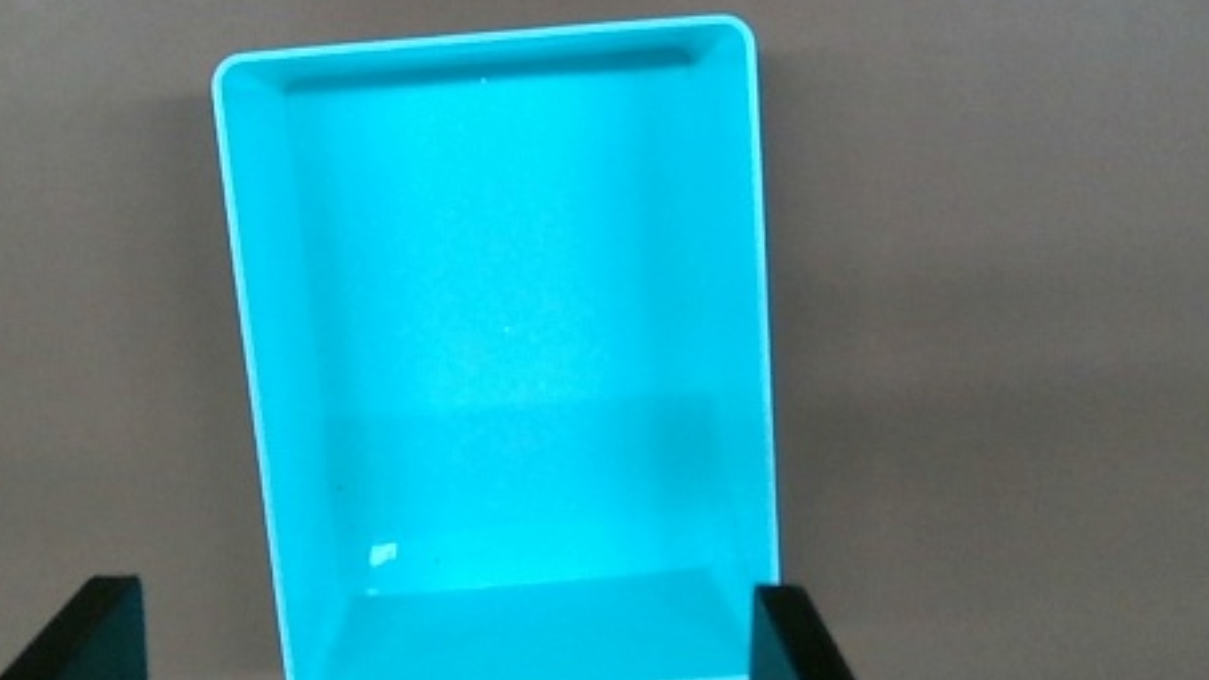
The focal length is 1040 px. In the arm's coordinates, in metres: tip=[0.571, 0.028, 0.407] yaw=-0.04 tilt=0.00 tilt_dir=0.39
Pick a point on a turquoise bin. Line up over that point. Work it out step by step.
Turquoise bin: pixel (498, 231)
Where the gripper would land: (495, 253)
Error right in the picture ≈ 0.002 m
Error up in the picture ≈ 0.012 m
Picture right, in the arm's axes = (cos(yaw), sin(yaw)) = (cos(-0.04), sin(-0.04)) = (0.999, -0.040)
Picture up, in the arm's axes = (-sin(yaw), cos(yaw)) = (0.040, 0.999)
Move = error right × picture right + error up × picture up = 0.002 × (0.999, -0.040) + 0.012 × (0.040, 0.999) = (0.002, 0.012) m
New position = tip + move = (0.571, 0.028) + (0.002, 0.012) = (0.573, 0.040) m
Distance to move = √(0.002² + 0.012²) = 0.012 m
Lined up already (within 0.02 m)? 0.012 < 0.02, so yes
